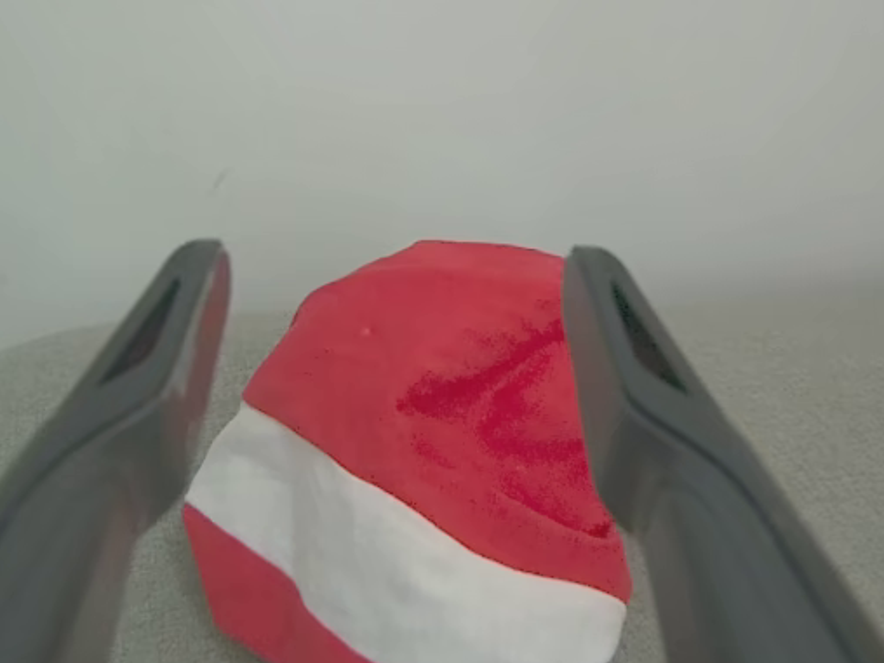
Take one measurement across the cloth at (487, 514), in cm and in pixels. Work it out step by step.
Physical span ~ 12.2 cm
Opposite edges: (268, 357), (623, 611)
Span in the image = sqrt((623 - 268)**2 + (611 - 357)**2) = 437 px
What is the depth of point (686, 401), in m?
0.08
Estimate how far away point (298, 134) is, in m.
0.52
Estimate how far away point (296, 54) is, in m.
0.49
